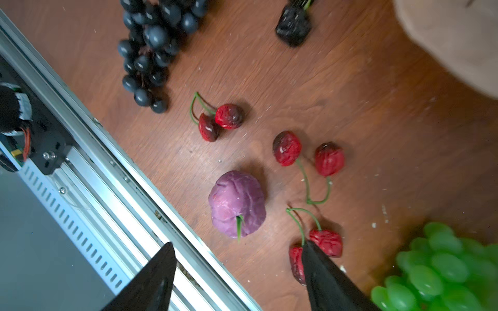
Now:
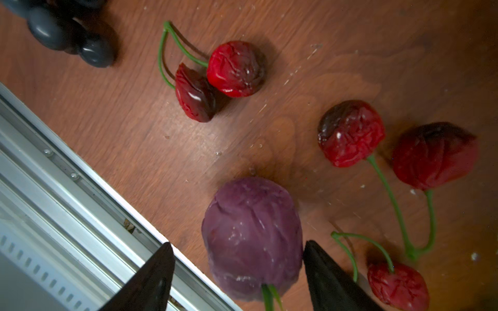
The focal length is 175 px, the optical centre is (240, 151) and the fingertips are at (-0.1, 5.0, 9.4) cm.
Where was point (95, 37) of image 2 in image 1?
[159, 99]
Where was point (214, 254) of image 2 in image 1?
[214, 205]
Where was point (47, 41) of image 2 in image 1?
[140, 103]
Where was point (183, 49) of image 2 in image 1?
[203, 105]
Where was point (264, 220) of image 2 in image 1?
[239, 186]
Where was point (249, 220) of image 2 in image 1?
[232, 187]
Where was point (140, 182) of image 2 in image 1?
[171, 180]
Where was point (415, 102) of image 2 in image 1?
[322, 132]
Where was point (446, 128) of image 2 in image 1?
[329, 144]
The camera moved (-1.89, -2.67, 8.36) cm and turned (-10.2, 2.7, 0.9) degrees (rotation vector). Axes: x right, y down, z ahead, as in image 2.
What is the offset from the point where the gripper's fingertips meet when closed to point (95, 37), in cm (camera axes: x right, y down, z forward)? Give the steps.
Match in image 1: (159, 99)
Lens distortion: small
With the camera's turn undone = (159, 99) rotated by (10.2, -2.7, -0.9) degrees = (141, 62)
Shift in x = 141 - 95 = 46 px
Pixels from centre = 141 - 240 = -99 px
Depth = (focal length * move right - pixels from centre * move ahead) / shift = (175 * (-1.89) - (-99) * 8.36) / 46 = (-330.75 - (-827.64)) / 46 = 496.89 / 46 = 10.8 cm
Right of the camera: about -8.9 cm
Down from the camera: about -6.6 cm
From the fingertips = (right, down, depth) - fingertips = (-8.9, -6.6, 10.8) - (-0.1, 5.0, 9.4) = (-8.8, -11.6, 1.4) cm
Between the fingers? no
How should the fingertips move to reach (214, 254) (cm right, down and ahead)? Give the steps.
Match in image 1: (214, 205)
Lens distortion: small
With the camera's turn undone = (214, 205) rotated by (10.2, -2.7, -0.9) degrees = (207, 173)
Shift in y = 173 - 254 = -81 px
Pixels from centre = 173 - 151 = 22 px
Depth = (focal length * move down - pixels from centre * move ahead) / shift = (175 * (-2.67) - 22 * 8.36) / (-81) = (-467.25 - 183.92) / (-81) = -651.17 / (-81) = 8.0 cm
Right of the camera: about -1.1 cm
Down from the camera: about 4.5 cm
From the fingertips = (right, down, depth) - fingertips = (-1.1, 4.5, 8.0) - (-0.1, 5.0, 9.4) = (-1.0, -0.5, -1.4) cm
Between the fingers? maybe
